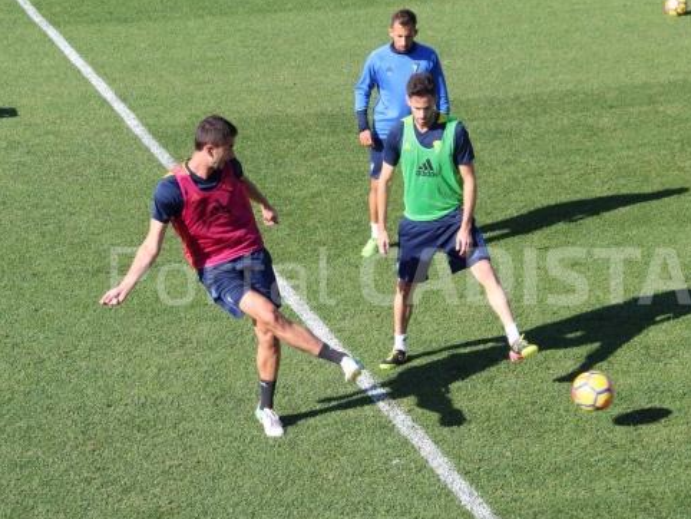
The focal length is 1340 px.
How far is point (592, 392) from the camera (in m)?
9.797
